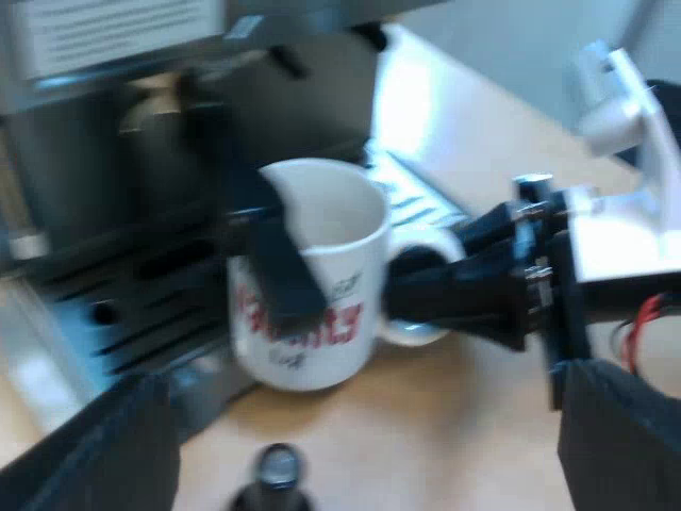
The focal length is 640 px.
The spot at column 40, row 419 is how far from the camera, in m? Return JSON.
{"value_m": 0.333}
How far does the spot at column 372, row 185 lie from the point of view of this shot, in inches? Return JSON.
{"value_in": 13.1}
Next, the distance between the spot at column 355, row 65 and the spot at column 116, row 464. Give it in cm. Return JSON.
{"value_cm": 41.8}
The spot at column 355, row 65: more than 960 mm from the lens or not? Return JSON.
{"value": false}
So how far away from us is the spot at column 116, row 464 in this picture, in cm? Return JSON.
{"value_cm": 9.4}
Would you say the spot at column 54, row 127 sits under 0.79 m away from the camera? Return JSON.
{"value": true}
